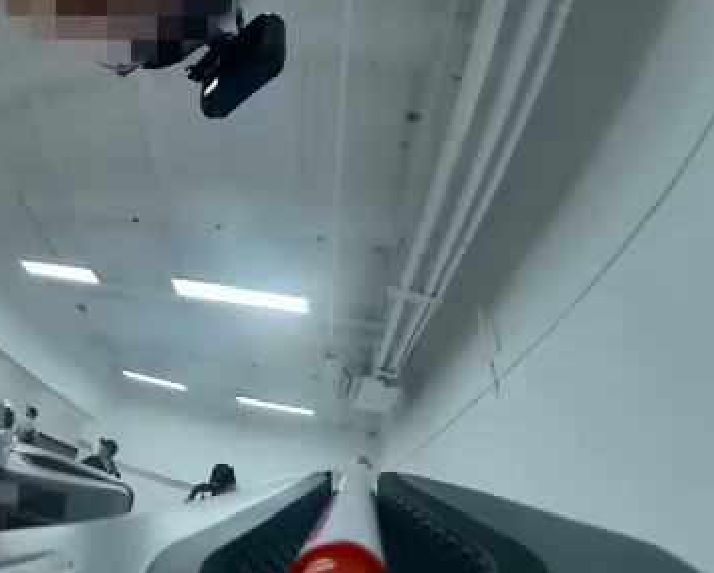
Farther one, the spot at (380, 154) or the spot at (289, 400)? the spot at (289, 400)
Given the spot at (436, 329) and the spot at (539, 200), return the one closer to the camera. The spot at (539, 200) sits closer.
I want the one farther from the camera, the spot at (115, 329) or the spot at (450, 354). Looks like the spot at (115, 329).
